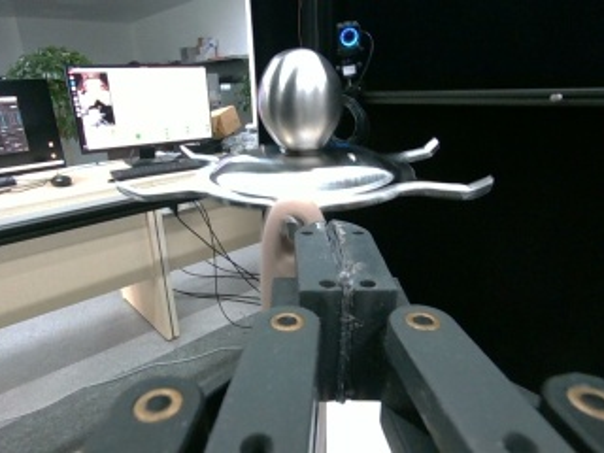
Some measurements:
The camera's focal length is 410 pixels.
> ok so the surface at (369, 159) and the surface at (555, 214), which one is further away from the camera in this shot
Looks like the surface at (555, 214).
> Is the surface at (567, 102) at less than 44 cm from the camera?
No.
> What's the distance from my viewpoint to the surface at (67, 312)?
Roughly 213 cm from the viewpoint.
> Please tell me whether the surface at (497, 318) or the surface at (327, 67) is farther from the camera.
It's the surface at (497, 318).
